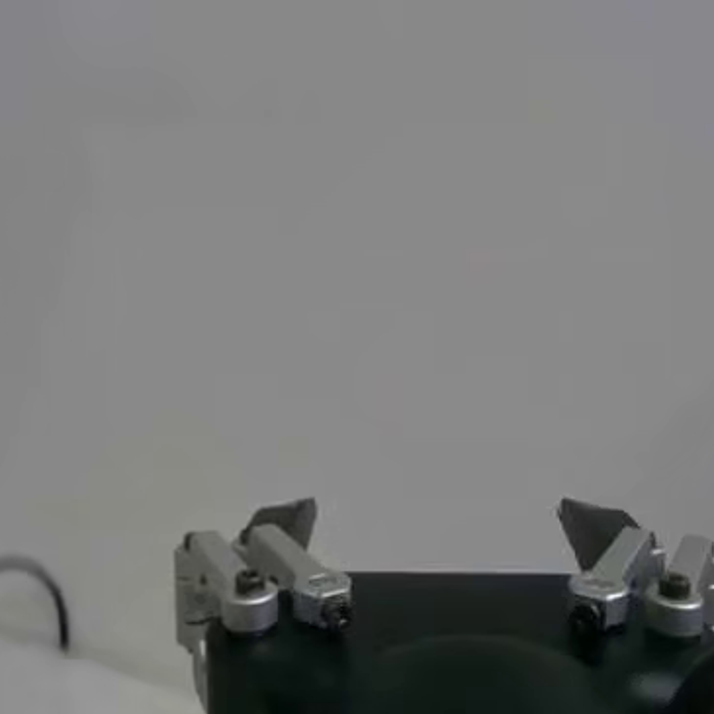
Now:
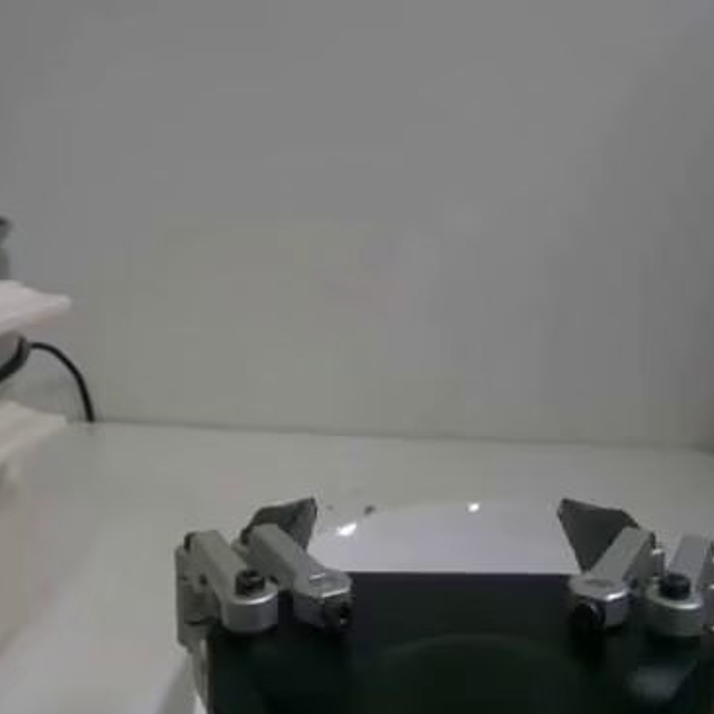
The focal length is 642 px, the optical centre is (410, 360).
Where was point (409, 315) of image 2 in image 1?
hidden
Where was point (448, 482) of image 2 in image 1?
out of view
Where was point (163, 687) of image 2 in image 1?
out of view
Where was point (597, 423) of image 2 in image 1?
out of view
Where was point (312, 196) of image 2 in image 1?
[343, 442]
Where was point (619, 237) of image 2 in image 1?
out of view
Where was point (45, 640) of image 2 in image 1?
out of view
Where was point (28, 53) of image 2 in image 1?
[72, 252]
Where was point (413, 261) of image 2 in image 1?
[461, 540]
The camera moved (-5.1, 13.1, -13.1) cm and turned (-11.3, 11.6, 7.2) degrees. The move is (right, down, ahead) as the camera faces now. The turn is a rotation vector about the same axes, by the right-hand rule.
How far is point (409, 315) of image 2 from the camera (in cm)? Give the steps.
In image 1: hidden, so can't triangulate
Depth ≈ 62.2 cm
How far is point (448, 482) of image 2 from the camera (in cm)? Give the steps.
In image 1: out of view, so can't triangulate
Depth ≈ 56.2 cm
